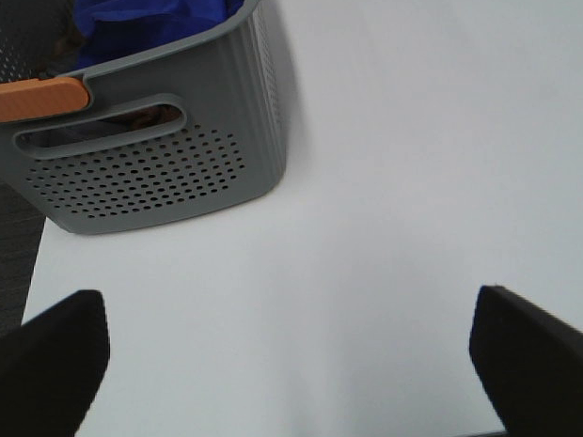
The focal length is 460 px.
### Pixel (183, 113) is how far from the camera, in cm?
32.4 centimeters.

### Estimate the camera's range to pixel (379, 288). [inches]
14.9 inches, roughly.

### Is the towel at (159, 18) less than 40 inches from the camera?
yes

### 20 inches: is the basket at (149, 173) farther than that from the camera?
no

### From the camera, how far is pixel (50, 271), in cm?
43.5 centimeters.

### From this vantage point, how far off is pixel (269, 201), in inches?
Approximately 17.4 inches.

